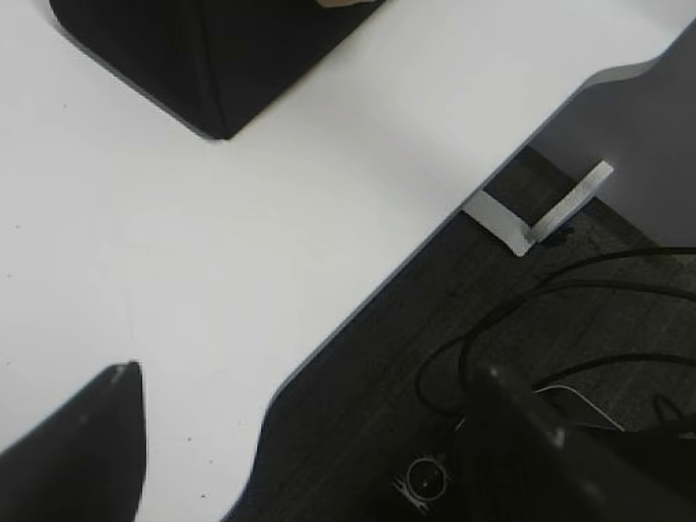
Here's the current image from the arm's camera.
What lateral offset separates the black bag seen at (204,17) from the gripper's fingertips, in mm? left 45
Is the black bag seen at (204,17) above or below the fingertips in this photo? above
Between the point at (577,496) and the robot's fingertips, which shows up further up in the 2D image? the robot's fingertips
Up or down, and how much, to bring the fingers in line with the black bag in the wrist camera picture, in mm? up 54
